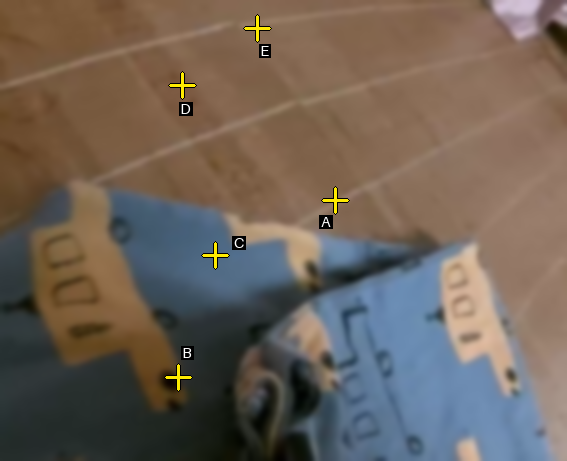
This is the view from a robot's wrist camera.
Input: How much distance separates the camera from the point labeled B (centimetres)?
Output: 19.6
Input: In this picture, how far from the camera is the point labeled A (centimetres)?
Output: 29.2
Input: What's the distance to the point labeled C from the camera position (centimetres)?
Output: 22.9
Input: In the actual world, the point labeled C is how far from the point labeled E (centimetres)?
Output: 16.6
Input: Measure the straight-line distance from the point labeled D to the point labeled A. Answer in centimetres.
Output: 9.8
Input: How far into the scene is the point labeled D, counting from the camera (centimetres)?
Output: 27.4
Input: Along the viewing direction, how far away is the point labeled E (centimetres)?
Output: 32.6
